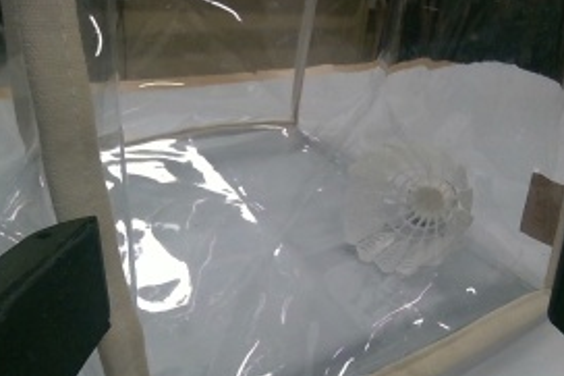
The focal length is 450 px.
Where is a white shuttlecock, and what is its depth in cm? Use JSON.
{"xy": [409, 192], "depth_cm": 29.8}
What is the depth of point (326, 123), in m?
0.402
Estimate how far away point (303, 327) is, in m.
0.188
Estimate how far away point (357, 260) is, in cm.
23.1
